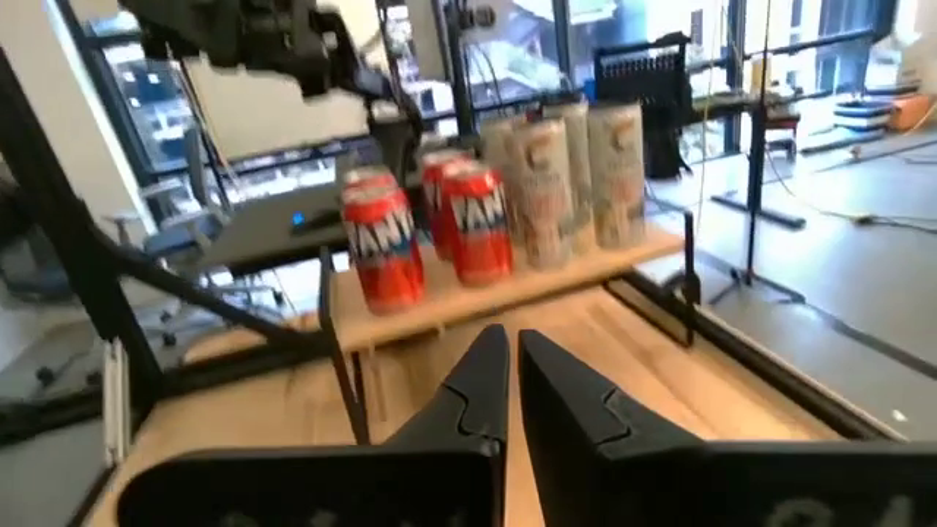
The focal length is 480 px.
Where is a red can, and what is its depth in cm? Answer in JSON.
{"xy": [378, 217], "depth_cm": 43.9}
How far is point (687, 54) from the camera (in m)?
2.317
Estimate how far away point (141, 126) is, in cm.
320.9
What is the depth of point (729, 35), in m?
3.961
